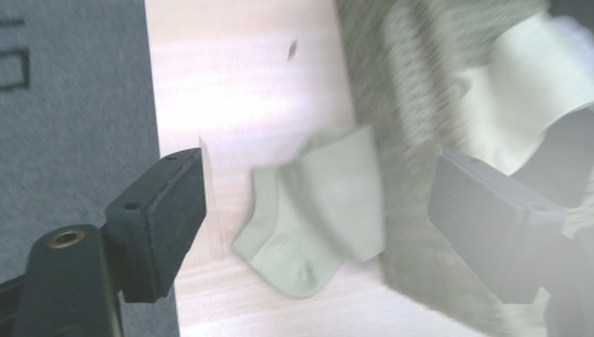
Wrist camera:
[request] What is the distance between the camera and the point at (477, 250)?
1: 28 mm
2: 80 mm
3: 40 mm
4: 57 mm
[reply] 2
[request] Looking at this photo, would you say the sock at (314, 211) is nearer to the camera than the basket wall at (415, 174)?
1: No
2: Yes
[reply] 1
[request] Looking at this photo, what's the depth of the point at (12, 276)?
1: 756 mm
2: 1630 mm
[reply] 1
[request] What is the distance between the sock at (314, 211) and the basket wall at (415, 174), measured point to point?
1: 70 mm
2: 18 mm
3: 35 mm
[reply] 1
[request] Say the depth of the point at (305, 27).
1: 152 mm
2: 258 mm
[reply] 2
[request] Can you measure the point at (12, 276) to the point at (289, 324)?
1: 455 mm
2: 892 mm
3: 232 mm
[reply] 2
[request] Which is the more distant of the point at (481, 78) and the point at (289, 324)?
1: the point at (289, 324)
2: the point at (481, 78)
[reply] 2
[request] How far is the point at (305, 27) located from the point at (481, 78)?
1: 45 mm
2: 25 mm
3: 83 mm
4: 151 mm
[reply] 4
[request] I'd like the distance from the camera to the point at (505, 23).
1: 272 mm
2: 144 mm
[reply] 1
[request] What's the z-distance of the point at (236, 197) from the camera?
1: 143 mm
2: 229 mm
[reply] 2
